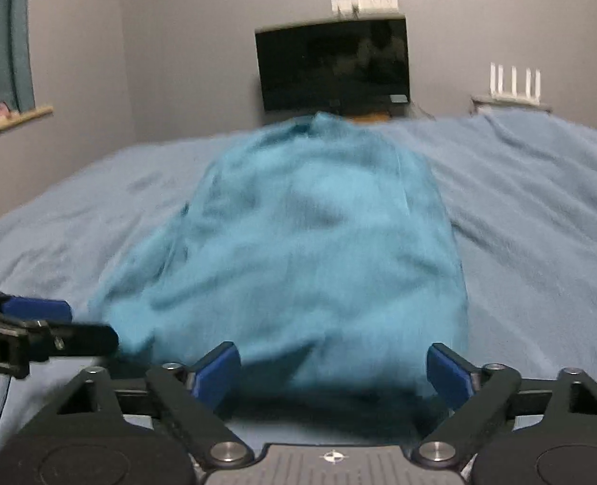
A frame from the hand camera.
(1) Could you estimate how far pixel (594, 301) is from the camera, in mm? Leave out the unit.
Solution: 253
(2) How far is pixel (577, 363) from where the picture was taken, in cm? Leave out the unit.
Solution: 20.5
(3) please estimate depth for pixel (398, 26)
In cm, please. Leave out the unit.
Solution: 140.6
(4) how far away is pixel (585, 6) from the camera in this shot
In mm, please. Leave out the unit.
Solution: 1101
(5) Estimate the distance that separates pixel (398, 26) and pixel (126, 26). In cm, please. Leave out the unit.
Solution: 168.4
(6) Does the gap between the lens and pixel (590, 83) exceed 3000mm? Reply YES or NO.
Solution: NO.
